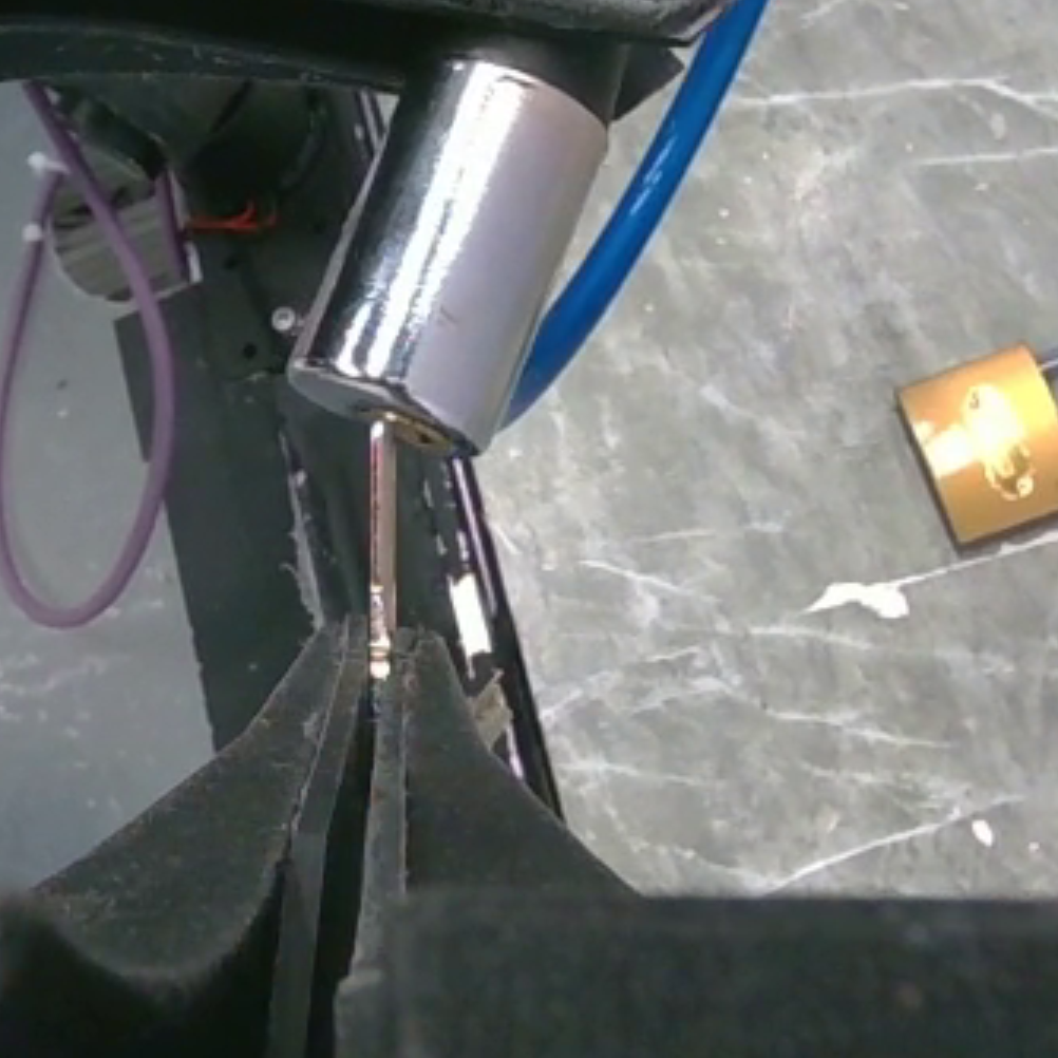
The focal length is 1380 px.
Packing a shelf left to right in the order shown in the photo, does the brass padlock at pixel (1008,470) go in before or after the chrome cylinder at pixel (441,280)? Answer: after
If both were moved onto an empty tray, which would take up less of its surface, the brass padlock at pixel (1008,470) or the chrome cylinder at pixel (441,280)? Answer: the chrome cylinder
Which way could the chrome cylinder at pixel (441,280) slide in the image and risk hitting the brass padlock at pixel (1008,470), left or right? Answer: right
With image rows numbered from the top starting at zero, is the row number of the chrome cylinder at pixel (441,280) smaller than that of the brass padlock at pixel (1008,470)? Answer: yes
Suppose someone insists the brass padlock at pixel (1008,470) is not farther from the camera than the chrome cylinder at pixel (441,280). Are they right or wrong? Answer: wrong
